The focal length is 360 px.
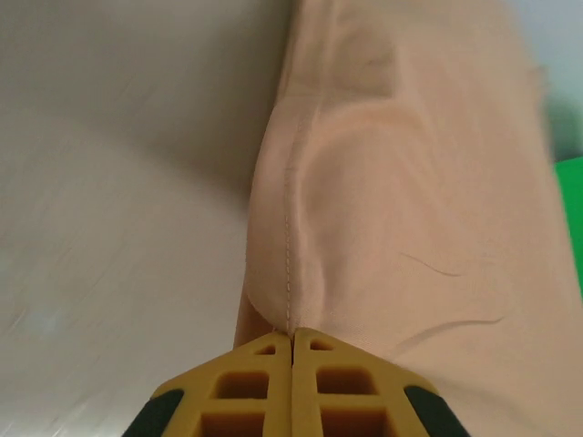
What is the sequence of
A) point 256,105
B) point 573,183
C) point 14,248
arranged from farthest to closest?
point 573,183
point 256,105
point 14,248

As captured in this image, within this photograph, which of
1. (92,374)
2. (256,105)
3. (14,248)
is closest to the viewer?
(14,248)

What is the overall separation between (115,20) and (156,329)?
0.146 metres

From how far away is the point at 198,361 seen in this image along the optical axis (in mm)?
194

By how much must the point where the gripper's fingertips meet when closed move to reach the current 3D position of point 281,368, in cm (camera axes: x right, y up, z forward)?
(-0.2, 0.4, -2.3)

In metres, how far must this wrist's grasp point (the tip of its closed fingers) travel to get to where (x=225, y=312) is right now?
0.118

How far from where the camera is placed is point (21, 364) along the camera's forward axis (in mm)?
141

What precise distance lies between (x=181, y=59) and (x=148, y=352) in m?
0.148

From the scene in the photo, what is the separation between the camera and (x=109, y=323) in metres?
0.163

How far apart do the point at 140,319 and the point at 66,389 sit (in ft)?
0.132

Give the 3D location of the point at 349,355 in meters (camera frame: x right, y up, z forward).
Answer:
(0.013, -0.030, 0.075)

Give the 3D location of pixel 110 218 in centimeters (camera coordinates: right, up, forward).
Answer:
(-8.1, -0.1, 16.1)

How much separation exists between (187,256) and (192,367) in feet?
0.201

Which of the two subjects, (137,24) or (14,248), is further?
(137,24)

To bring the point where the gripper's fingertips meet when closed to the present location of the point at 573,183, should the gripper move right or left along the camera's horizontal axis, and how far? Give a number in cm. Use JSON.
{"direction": "right", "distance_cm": 48.2}

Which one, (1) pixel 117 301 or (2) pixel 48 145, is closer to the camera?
(2) pixel 48 145

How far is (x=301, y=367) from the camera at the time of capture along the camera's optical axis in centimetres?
7.1

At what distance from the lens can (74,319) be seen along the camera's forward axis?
15.3 cm

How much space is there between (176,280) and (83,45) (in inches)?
4.54

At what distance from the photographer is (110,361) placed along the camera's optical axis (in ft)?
0.538

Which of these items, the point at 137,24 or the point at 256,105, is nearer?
the point at 137,24

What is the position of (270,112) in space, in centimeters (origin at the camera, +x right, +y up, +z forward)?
(-1.1, 6.4, 21.8)

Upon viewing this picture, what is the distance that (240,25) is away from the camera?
0.200m

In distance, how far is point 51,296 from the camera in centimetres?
14.7

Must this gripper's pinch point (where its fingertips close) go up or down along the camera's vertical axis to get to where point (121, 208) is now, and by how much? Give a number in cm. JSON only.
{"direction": "up", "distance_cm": 3.8}

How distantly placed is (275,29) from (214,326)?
181mm

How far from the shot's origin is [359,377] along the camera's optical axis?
0.235 feet
